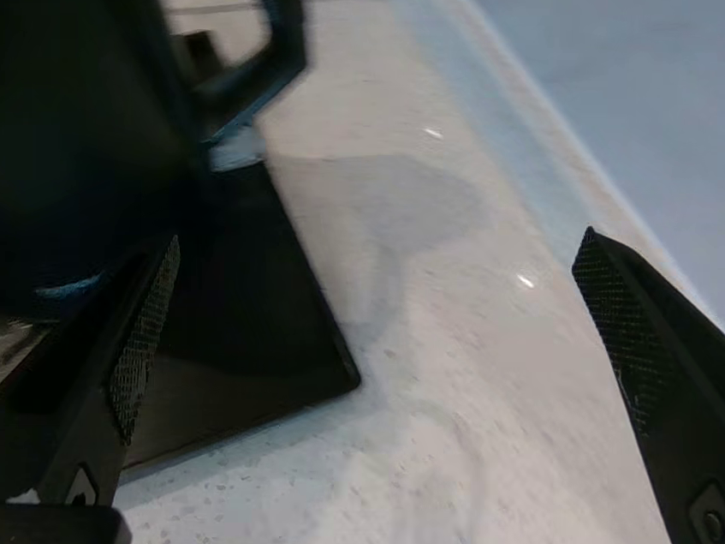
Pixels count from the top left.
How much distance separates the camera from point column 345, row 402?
around 251 mm
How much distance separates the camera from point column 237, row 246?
around 270 mm
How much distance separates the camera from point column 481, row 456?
around 243 mm
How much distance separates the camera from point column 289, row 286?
around 266 mm
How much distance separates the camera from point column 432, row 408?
around 252 mm
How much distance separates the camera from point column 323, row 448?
around 240 mm
